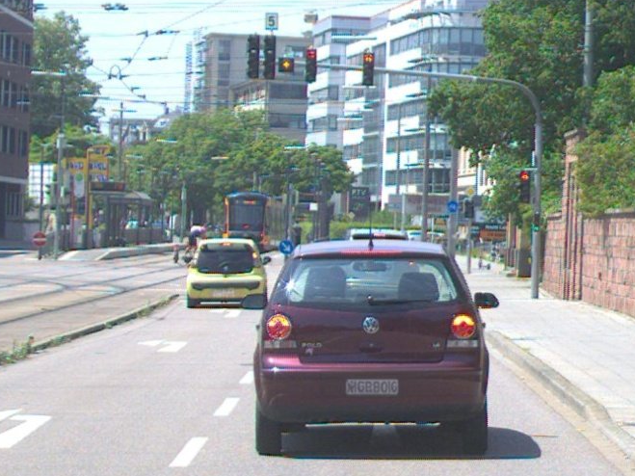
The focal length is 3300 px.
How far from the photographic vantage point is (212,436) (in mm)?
23721

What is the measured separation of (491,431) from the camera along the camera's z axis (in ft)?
80.7

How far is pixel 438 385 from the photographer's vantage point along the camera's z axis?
70.8 feet

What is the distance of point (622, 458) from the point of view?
21878 millimetres

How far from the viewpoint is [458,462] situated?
70.7ft

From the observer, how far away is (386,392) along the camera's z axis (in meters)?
21.7

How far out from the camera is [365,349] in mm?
21807
